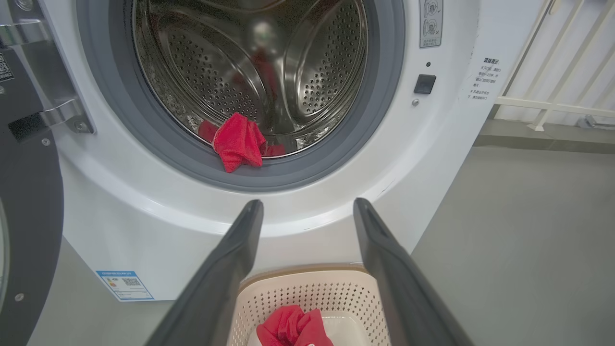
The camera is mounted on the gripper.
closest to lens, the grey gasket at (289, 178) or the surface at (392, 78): The surface at (392, 78)
